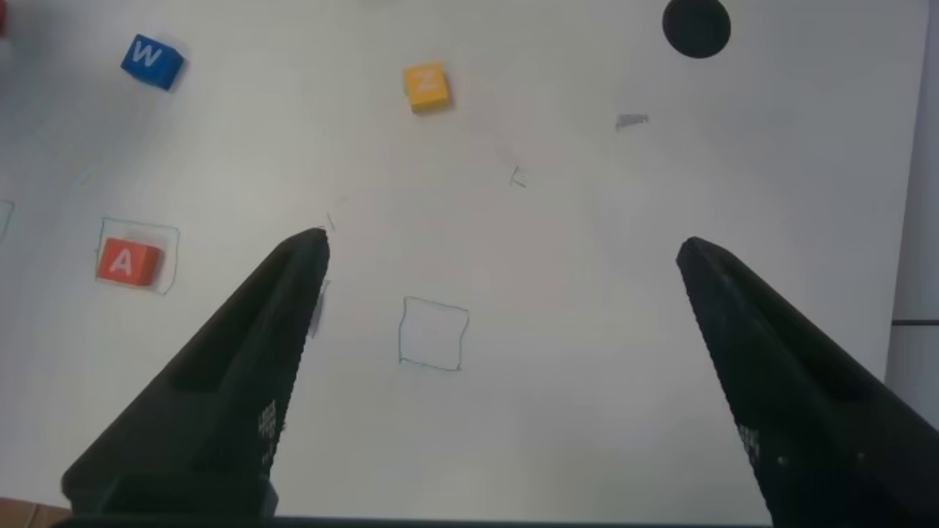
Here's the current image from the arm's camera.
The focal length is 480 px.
Which direction, left or right, would you tug the orange block seen at [128, 257] to get it farther from the middle of the image? -> left
Listing them right to left as the camera sees them, which should I name first, the orange block seen at [128, 257] or the square seen at [435, 321]? -> the square
